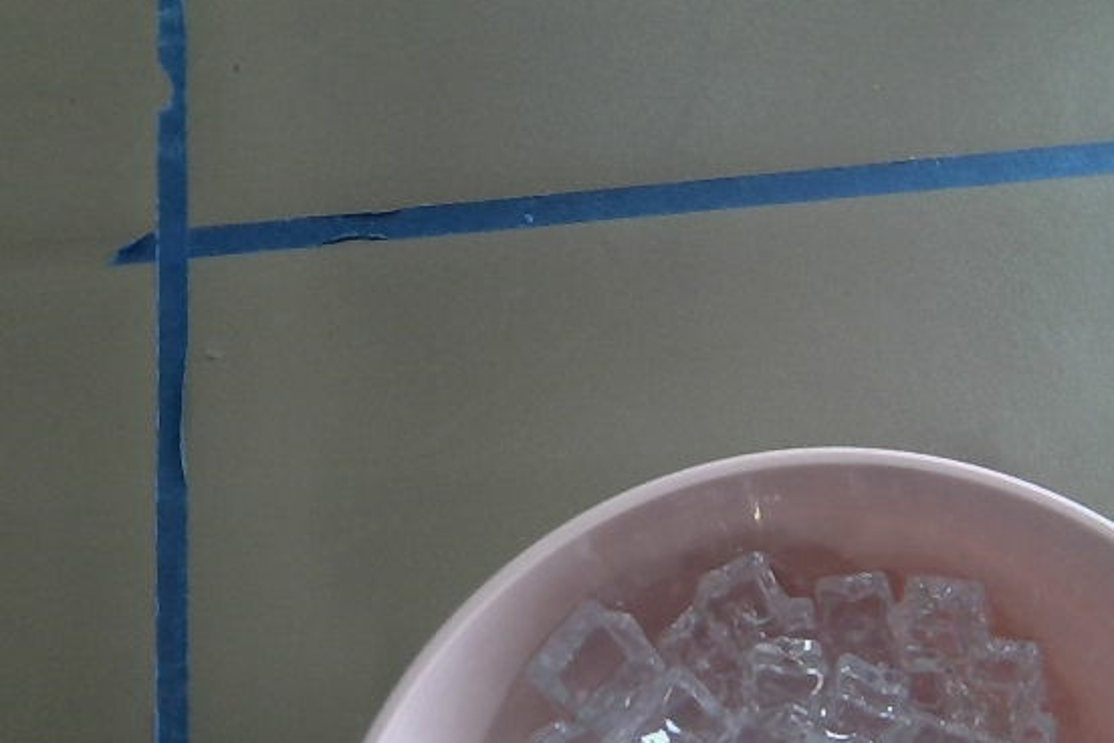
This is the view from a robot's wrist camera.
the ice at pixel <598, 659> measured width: 28mm
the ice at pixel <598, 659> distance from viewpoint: 235mm
